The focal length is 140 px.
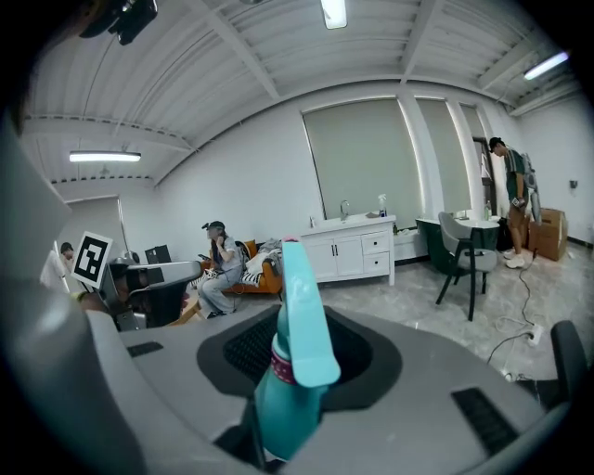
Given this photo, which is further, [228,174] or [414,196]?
[228,174]

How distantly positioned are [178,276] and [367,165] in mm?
2276

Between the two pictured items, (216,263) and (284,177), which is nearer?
(216,263)

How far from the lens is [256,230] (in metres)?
2.215

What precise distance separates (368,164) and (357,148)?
0.278 m

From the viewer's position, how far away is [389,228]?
4.261ft

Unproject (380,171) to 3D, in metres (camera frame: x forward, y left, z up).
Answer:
(1.766, -1.179, 0.953)

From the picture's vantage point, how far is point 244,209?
2193 mm

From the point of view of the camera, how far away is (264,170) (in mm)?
2003

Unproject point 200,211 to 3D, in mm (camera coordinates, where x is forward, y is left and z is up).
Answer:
(2443, 1957, 490)

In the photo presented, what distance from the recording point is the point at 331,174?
1928 mm

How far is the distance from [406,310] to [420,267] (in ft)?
2.962

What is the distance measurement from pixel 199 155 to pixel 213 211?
123.0 cm

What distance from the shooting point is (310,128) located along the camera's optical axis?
183.4 centimetres

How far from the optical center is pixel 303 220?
199.7 centimetres

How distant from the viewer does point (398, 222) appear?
1852 mm

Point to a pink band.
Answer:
(277, 361)

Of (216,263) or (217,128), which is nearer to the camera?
(216,263)

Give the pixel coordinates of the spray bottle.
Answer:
(295, 371)
